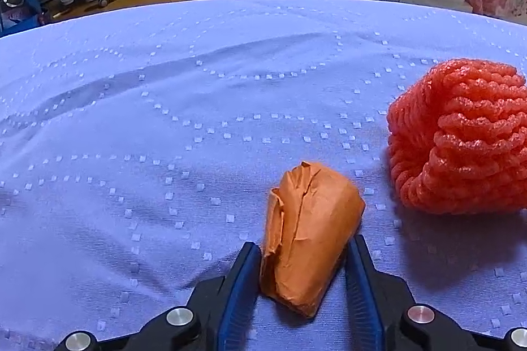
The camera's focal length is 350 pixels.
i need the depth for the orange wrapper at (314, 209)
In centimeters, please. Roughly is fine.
12 cm.
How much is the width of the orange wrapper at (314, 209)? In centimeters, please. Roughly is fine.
3 cm.
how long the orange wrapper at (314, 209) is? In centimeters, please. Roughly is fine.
5 cm.
